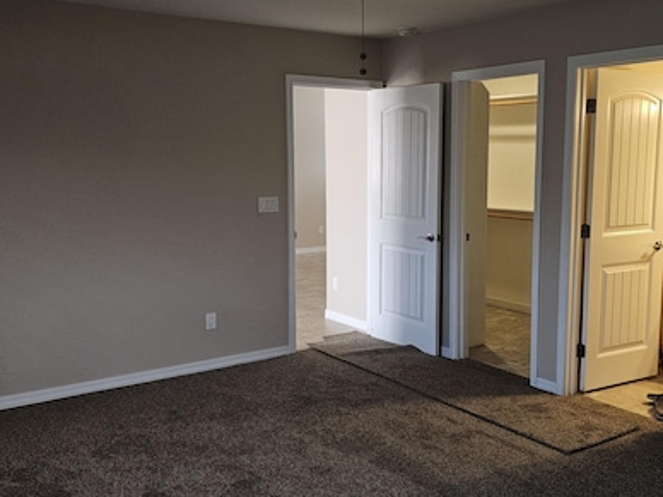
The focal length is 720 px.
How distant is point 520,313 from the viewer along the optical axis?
6985mm

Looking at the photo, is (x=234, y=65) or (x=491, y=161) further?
(x=491, y=161)

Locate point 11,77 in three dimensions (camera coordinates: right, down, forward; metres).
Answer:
(-1.89, -1.01, 4.39)

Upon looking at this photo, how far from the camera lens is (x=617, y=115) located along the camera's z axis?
4380 mm

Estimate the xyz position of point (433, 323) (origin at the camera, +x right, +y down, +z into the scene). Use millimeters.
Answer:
(789, 581, 5491)

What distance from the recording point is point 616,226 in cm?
450

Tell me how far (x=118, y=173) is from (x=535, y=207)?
2.74m

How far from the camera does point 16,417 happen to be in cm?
437

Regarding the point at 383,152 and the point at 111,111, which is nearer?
the point at 111,111

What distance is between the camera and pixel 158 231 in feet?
16.3

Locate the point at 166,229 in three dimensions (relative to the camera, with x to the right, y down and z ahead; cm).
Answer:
(-112, -13, 499)

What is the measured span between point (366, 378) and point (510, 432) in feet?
4.21

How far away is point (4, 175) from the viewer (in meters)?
4.41

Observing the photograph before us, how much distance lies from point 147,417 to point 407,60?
10.7ft

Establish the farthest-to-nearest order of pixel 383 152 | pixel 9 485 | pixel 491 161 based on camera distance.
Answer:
1. pixel 491 161
2. pixel 383 152
3. pixel 9 485

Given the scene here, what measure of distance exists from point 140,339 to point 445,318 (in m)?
2.24

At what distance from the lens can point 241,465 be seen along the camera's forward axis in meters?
3.61

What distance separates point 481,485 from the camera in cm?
333

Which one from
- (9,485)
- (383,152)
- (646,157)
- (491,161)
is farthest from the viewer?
(491,161)

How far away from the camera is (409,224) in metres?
5.61

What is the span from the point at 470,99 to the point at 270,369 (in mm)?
2443

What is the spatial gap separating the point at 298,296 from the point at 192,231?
300cm

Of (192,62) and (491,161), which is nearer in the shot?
(192,62)
